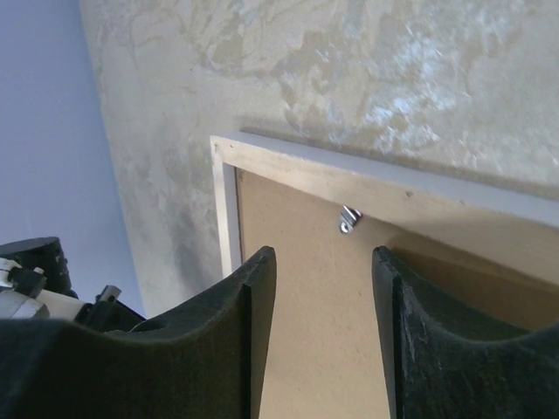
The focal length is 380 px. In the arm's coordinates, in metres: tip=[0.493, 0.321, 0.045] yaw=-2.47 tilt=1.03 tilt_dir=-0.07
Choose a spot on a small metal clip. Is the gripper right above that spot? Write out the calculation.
Small metal clip: pixel (345, 223)
Going straight down, the gripper lands at: (360, 243)
Error right in the image ≈ -0.009 m
Error up in the image ≈ 0.007 m
Image right, in the arm's axes = (cos(yaw), sin(yaw)) = (cos(-2.47), sin(-2.47)) = (-0.783, -0.622)
Image up, in the arm's axes = (-sin(yaw), cos(yaw)) = (0.622, -0.783)
Move = error right * image right + error up * image up = -0.009 * (-0.783, -0.622) + 0.007 * (0.622, -0.783) = (0.011, 0.000) m
Goal = tip + move = (0.493, 0.321) + (0.011, 0.000) = (0.504, 0.321) m
Length of the move = sqrt(0.011^2 + 0.000^2) = 0.011 m
Lined up (within 0.02 m)? 0.011 < 0.02, so yes
